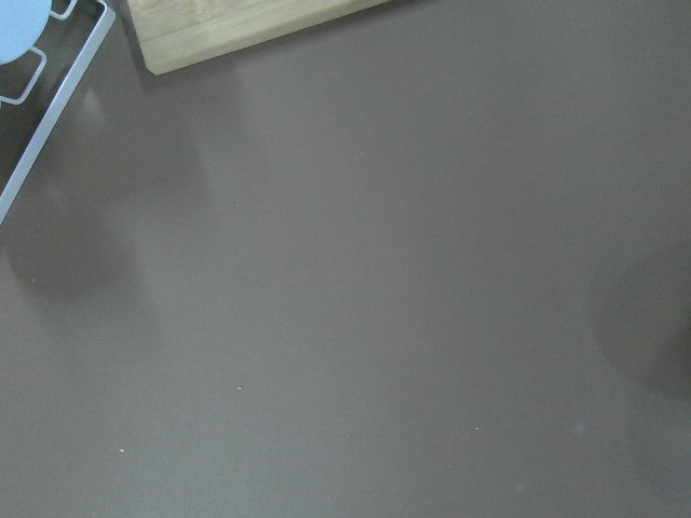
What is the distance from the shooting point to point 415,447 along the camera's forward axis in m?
0.389

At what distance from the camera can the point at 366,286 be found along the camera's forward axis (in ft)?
1.260

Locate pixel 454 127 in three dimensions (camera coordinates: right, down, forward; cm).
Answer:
(8.1, -10.0, 37.5)

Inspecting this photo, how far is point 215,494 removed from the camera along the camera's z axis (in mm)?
398

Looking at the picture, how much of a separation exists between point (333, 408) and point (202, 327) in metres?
0.119

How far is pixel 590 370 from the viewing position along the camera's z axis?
14.99 inches

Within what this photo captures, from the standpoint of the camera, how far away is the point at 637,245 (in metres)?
0.374

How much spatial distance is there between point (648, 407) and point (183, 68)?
1.435 feet

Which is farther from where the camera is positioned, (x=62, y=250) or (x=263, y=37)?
(x=62, y=250)

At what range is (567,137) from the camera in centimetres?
37.2

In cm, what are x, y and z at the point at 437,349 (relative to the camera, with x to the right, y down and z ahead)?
(7.0, 6.7, 38.4)

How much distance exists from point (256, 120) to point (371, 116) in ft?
0.287

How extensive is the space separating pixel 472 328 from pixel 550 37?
0.733ft

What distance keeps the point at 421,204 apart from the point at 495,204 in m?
0.055

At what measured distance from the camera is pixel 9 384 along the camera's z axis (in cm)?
40.0

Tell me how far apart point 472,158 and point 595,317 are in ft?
0.499

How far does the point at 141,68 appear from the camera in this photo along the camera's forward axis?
1.256 ft

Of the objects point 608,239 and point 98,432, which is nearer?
point 608,239

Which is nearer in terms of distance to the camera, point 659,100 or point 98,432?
point 659,100

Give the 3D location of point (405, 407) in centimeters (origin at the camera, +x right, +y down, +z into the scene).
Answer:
(4.6, 11.2, 38.8)

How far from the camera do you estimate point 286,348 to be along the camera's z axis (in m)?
0.389
